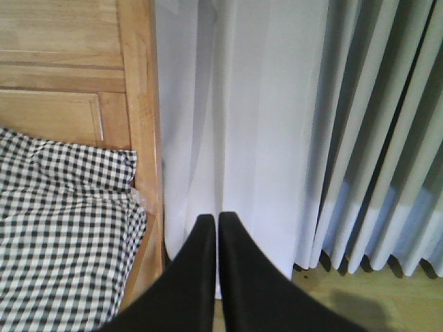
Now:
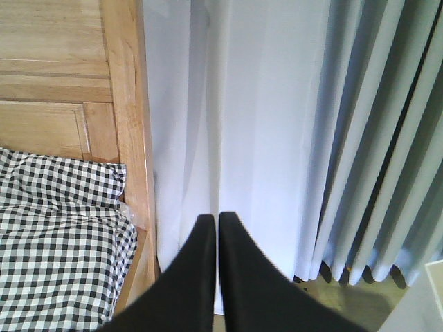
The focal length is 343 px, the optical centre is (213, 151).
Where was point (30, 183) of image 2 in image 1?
[48, 167]
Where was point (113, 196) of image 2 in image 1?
[124, 181]
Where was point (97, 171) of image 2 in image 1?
[110, 157]
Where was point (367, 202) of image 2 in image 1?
[365, 192]
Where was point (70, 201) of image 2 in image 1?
[85, 184]
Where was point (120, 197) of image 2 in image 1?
[130, 182]
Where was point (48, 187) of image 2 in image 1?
[64, 171]
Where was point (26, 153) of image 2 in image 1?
[44, 140]
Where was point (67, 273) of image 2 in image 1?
[83, 248]
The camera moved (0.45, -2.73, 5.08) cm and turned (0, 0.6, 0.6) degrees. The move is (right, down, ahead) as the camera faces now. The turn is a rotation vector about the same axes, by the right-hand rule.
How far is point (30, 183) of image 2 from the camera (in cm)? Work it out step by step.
Same point in image 1: (48, 167)
Lens distortion: small
Corrected for the turn = (48, 167) rotated by (0, -0.6, -0.6) degrees = (44, 169)
Disparity in x = 44 - 30 = 14 px
Pixels from centre = 44 - 213 = -169 px
Depth = (focal length * move right - pixels from centre * move ahead) / disparity = (343 * 0.45 - (-169) * 5.08) / 14 = (154.35 - (-858.52)) / 14 = 1012.87 / 14 = 72.3 cm
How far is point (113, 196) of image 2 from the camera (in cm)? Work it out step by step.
Same point in image 1: (124, 181)
Lens distortion: small
Corrected for the turn = (124, 181) rotated by (0, -0.6, -0.6) degrees = (120, 182)
Disparity in y = 182 - 196 = -14 px
Pixels from centre = 182 - 151 = 31 px
Depth = (focal length * move down - pixels from centre * move ahead) / disparity = (343 * (-2.73) - 31 * 5.08) / (-14) = (-936.39 - 157.48) / (-14) = -1093.87 / (-14) = 78.1 cm
